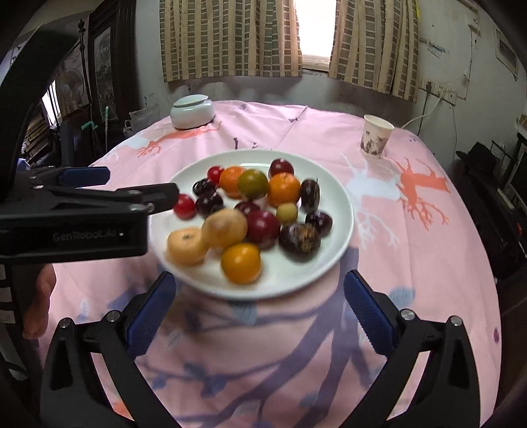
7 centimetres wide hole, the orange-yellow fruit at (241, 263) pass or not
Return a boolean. True
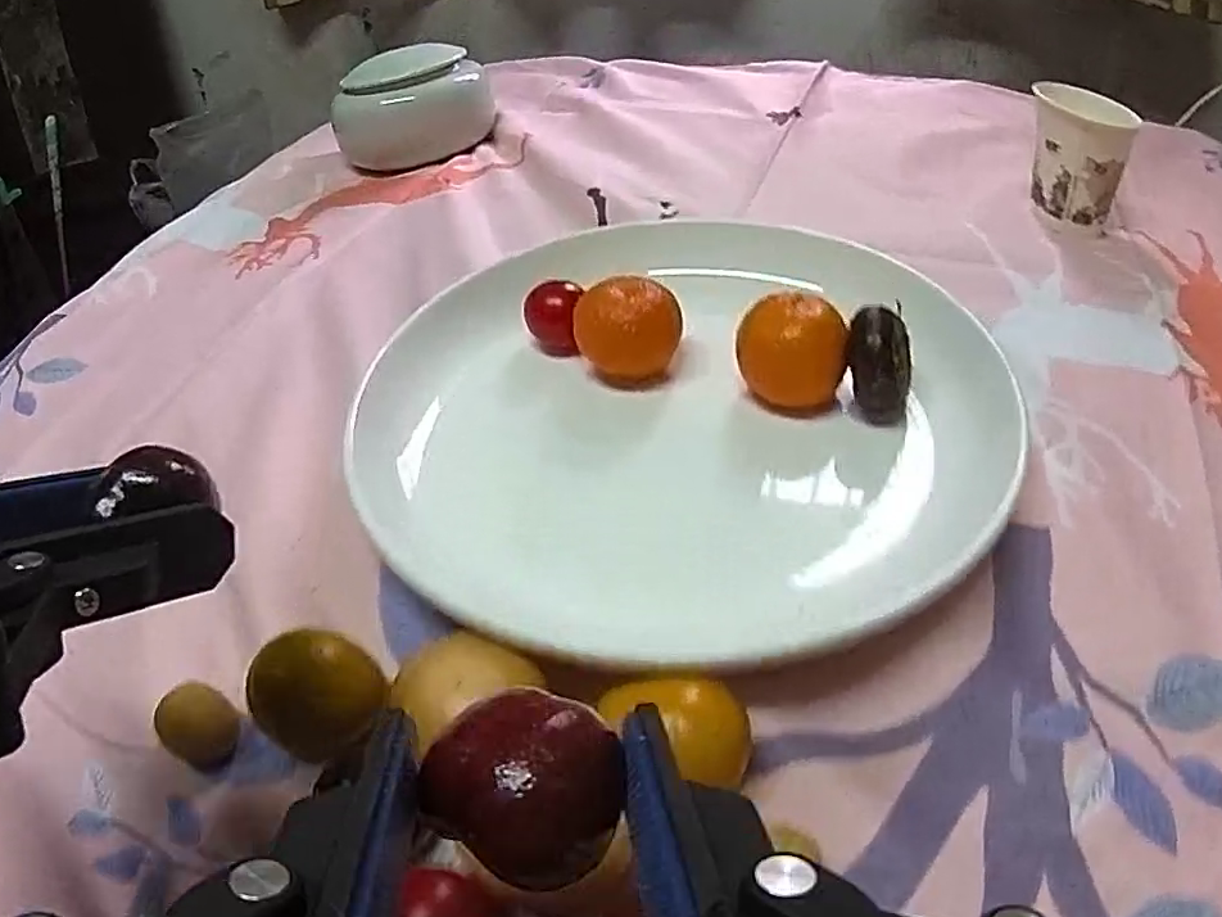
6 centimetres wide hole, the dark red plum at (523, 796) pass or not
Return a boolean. True
